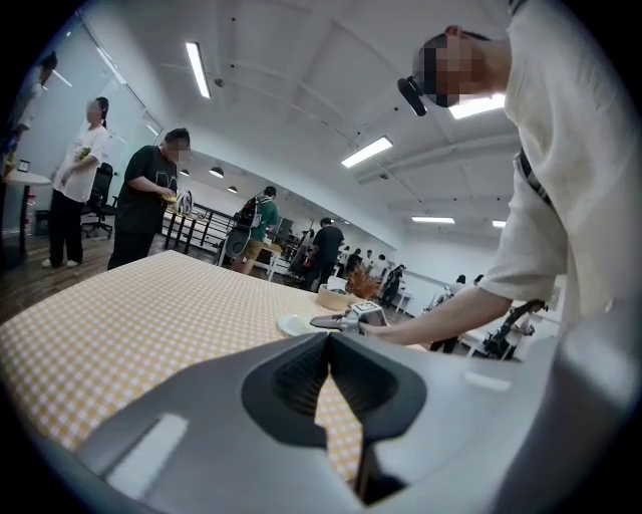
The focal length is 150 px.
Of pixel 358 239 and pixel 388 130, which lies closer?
pixel 388 130

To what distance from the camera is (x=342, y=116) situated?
234.3 cm

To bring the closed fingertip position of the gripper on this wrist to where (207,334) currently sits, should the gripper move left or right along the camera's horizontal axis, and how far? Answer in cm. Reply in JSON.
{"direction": "left", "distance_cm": 27.1}

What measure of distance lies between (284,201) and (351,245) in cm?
278.4

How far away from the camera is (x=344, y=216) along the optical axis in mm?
4242

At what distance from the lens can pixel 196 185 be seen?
3460 millimetres

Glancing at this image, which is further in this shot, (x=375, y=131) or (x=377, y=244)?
(x=377, y=244)

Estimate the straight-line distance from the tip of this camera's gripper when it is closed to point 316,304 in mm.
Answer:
662

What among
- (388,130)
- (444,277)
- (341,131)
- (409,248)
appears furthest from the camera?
(409,248)

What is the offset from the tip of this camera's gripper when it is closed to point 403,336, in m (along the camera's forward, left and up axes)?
(0.199, -0.182, -0.137)

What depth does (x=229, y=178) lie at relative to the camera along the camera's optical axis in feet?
12.560

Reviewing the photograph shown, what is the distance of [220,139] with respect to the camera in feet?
8.224

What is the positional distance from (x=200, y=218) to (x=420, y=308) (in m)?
6.143

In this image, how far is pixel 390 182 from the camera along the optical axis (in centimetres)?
355.8

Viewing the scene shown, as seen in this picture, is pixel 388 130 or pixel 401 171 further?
pixel 401 171

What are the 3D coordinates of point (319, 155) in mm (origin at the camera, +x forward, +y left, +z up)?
(3500, 108, 2635)

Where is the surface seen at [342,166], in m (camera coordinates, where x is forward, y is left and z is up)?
(3.818, -0.524, 2.508)

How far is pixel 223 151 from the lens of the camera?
103.49 inches

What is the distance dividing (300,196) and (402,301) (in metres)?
4.650

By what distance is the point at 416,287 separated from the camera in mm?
4489

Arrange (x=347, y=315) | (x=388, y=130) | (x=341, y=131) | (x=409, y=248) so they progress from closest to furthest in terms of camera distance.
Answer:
(x=347, y=315) < (x=388, y=130) < (x=341, y=131) < (x=409, y=248)

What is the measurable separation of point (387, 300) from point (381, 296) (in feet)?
0.827

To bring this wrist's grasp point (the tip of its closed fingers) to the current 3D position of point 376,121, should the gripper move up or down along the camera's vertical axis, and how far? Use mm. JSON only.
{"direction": "up", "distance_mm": 2534}

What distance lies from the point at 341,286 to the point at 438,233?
5.092 meters

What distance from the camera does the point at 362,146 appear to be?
9.586ft

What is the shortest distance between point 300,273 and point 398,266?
3.405 m

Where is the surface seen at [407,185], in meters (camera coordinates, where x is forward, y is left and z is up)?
(3.350, -2.135, 1.811)
